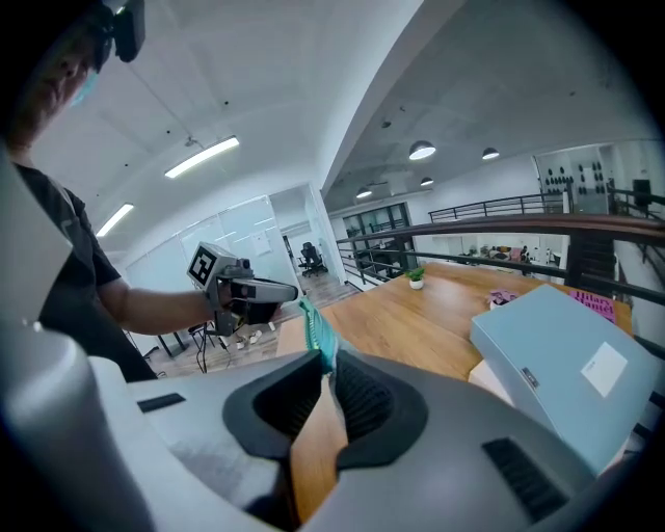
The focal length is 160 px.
**Question:** I need to know which of pixel (313, 207) and pixel (337, 217) is farther from the camera.
**Answer:** pixel (337, 217)

**Question:** What's the z-distance of pixel (312, 272) from the camera in cm?
**Answer:** 549

**Question:** What's the distance to pixel (201, 299) from the camera position in cm?
**Answer:** 22

**Question:** How far back from the lens is pixel (315, 245) in cm?
**Answer:** 547

**Question:** Assess if pixel (394, 161) is at a larger distance from the camera than pixel (212, 173). Write 1 for yes and 0 for no.
**Answer:** 1

